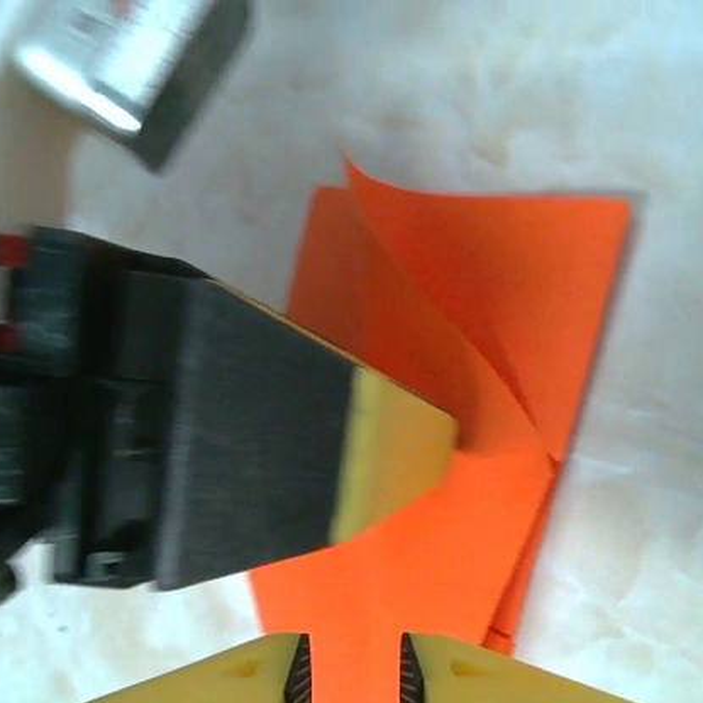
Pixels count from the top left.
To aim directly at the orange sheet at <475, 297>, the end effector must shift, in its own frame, up.
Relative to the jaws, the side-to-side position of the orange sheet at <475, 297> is 3.0 centimeters to the right.
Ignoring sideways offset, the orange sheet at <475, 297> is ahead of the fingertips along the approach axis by 9.5 centimeters.
